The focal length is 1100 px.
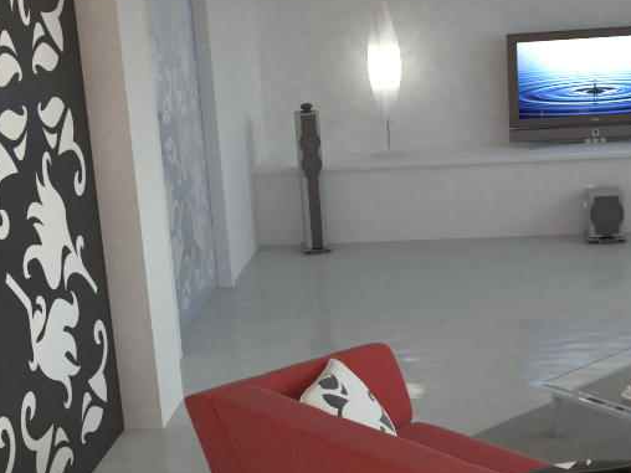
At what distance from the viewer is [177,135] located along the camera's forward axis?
7.03 meters

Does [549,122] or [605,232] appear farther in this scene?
[549,122]

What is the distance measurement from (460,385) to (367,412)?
1836mm

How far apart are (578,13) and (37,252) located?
5.75 metres

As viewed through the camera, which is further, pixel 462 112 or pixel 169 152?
pixel 462 112

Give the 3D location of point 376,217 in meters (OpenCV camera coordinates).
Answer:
(0.50, -0.15, 8.91)

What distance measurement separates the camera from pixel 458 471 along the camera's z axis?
3.19m

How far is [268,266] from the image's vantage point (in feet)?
27.7

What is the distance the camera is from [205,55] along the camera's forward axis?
758cm

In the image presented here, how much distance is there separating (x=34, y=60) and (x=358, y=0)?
4.94 meters

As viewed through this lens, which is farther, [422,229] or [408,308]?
[422,229]

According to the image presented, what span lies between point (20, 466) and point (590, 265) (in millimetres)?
4748

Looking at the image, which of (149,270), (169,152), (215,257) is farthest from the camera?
(215,257)

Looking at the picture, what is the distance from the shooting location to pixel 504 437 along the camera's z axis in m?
5.09

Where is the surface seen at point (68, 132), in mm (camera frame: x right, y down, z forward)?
(-1106, -468, 4930)

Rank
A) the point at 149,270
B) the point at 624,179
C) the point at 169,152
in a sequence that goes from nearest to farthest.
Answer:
1. the point at 149,270
2. the point at 169,152
3. the point at 624,179

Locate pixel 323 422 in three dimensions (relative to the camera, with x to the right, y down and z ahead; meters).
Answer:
(0.03, 0.61, 3.59)

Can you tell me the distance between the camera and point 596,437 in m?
5.03

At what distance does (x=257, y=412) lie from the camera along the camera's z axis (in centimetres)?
371

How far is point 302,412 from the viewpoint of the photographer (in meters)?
3.69

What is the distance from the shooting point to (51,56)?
15.6ft

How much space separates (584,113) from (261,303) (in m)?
3.20

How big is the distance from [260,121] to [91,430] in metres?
4.63
